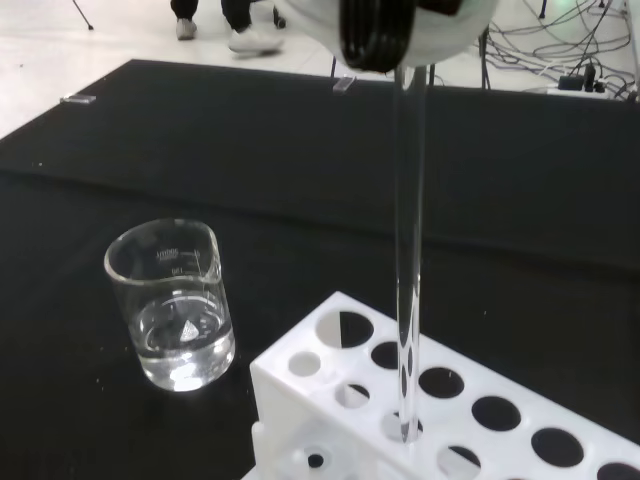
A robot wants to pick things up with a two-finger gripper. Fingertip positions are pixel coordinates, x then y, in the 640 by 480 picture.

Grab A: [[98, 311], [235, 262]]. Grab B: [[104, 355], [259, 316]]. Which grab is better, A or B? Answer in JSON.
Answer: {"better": "A", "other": "slips"}

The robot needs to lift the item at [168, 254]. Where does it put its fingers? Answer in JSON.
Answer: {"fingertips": [[98, 304], [238, 266]]}

